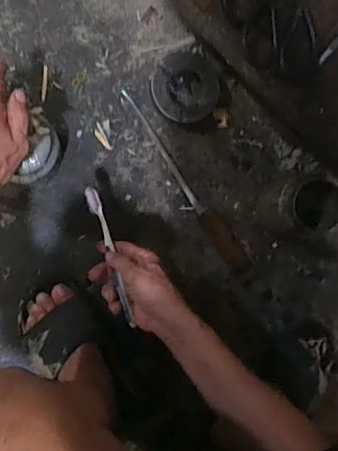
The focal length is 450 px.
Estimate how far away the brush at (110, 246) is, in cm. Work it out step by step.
Edges: (89, 186), (135, 326)
Physical span parallel to the image plane ≈ 19.0 cm
Apparent span = √((135 - 89)² + (326 - 186)²) = 147 px
Depth = focal length · physical span / apparent span = 450 · 19.0 / 147 = 58.2 cm
